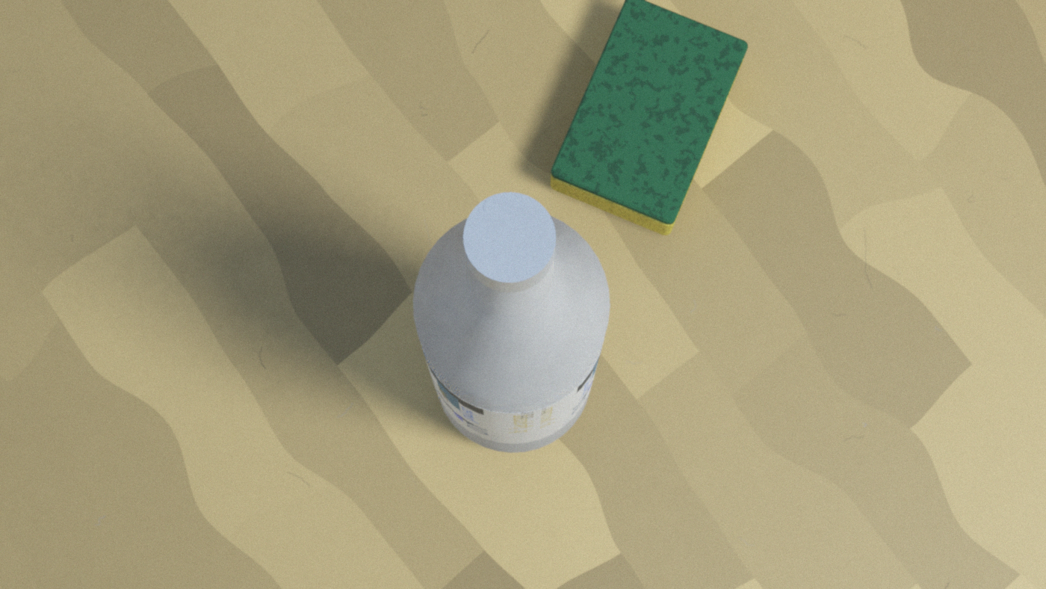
What's the additional depth of the sponge at [648, 115] compared with the bottle at [512, 323]? [centimeters] No need to be exact. 23 cm
Looking at this photo, what's the depth of pixel [340, 132]? [centimeters] No need to be exact. 91 cm
Give me the range from the camera to pixel [571, 432]. [centimeters] No need to be exact. 88 cm
Tell me the distance from the viewpoint to pixel [703, 92]. [centimeters] No need to be exact. 88 cm
